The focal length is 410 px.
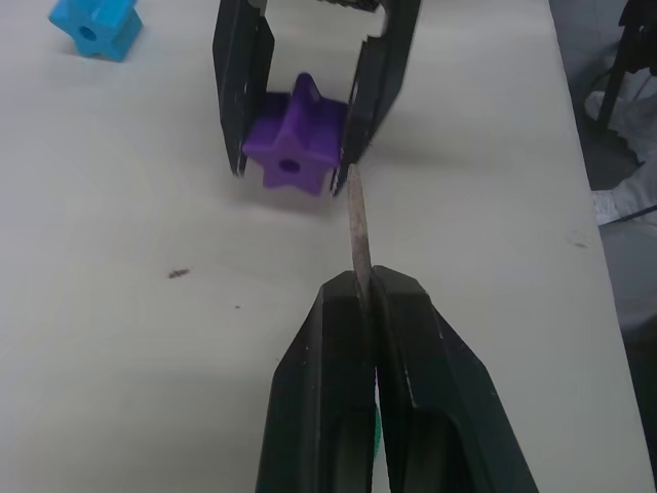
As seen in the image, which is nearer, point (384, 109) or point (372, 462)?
point (372, 462)

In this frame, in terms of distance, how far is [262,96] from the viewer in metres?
0.142

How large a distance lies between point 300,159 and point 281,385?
8.5cm

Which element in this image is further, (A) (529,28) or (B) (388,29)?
(A) (529,28)

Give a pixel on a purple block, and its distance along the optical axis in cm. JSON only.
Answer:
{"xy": [296, 147], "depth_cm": 13.0}

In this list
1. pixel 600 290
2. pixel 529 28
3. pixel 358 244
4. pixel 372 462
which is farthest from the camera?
pixel 529 28

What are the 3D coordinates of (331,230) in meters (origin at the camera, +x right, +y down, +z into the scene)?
(0.001, -0.006, 0.152)

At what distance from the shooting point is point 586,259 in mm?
153

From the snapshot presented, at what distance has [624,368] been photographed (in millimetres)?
134

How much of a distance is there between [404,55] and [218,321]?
0.106 meters

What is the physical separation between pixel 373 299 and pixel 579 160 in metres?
0.147

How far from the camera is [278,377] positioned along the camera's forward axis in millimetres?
66

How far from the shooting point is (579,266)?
0.497 feet

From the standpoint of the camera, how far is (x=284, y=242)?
0.490 feet

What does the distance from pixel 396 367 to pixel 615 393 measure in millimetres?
109

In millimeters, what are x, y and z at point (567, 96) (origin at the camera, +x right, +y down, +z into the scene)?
(118, -74, 198)

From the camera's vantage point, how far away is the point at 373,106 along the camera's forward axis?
0.423 feet

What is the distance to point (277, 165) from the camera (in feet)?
0.448
